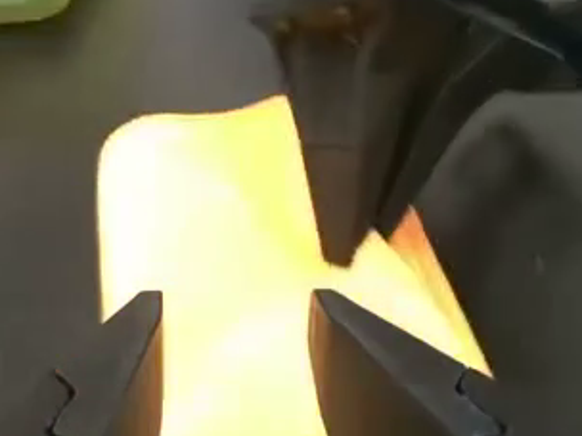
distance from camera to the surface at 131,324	3 in
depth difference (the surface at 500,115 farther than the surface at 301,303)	4 in
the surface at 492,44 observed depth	7 in
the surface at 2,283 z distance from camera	8 in
